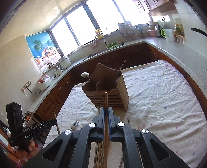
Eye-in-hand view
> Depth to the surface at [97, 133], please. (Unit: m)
about 0.071 m
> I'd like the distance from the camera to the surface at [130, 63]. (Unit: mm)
about 1220 mm
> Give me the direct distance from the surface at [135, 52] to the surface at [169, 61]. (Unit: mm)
about 742 mm
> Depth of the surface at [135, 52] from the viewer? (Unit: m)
about 1.075 m
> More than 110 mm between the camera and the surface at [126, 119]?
yep
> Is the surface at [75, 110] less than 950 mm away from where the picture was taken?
yep
